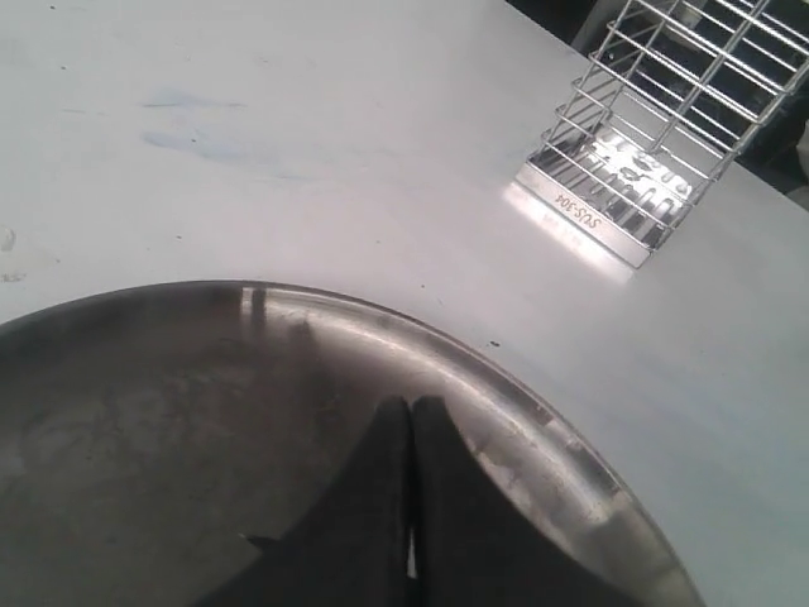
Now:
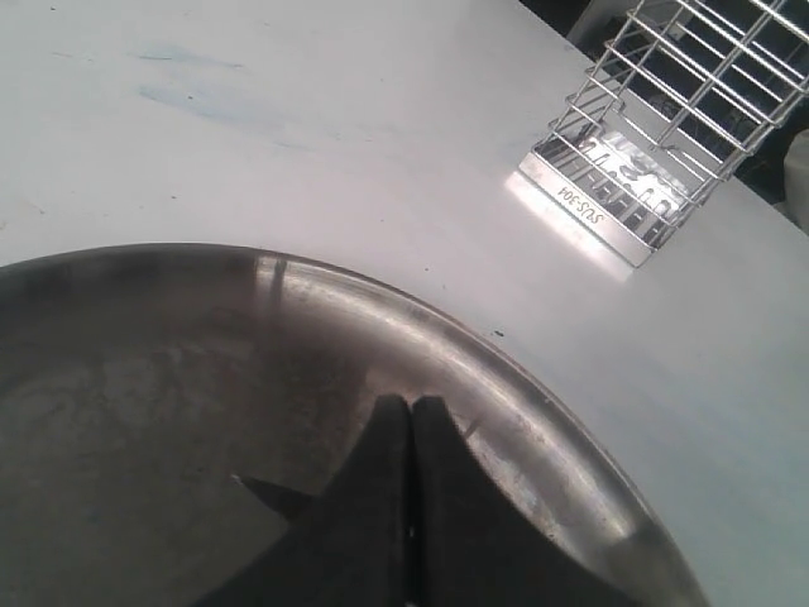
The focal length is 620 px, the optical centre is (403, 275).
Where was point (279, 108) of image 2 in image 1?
[278, 141]
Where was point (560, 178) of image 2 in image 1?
[556, 187]
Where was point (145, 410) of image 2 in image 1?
[156, 438]
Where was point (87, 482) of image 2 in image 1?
[105, 506]
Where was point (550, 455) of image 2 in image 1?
[542, 460]
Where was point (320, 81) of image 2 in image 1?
[317, 111]
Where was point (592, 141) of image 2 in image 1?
[592, 144]
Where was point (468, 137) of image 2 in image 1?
[464, 152]
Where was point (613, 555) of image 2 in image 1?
[606, 552]
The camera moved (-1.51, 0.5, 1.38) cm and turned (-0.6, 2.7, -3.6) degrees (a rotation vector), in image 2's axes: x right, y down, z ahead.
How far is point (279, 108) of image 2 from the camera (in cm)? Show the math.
In image 1: (278, 141)
Lens distortion: small
With the camera's turn undone = (278, 141) rotated by (0.6, -2.7, 3.6) degrees = (256, 124)
Disparity in x = 256 - 279 = -23 px
Pixels from centre = 256 - 403 = -147 px
Depth = (focal length * move right - pixels from centre * move ahead) / disparity = (620 * (-1.51) - (-147) * 1.38) / (-23) = (-936.2 - (-202.86)) / (-23) = -733.34 / (-23) = 31.9 cm
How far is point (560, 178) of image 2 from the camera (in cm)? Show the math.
In image 1: (556, 187)
Lens distortion: small
With the camera's turn undone = (556, 187) rotated by (0.6, -2.7, 3.6) degrees = (531, 190)
Disparity in x = 531 - 560 = -29 px
Pixels from centre = 531 - 403 = 128 px
Depth = (focal length * move right - pixels from centre * move ahead) / disparity = (620 * (-1.51) - 128 * 1.38) / (-29) = (-936.2 - 176.64) / (-29) = -1112.84 / (-29) = 38.4 cm
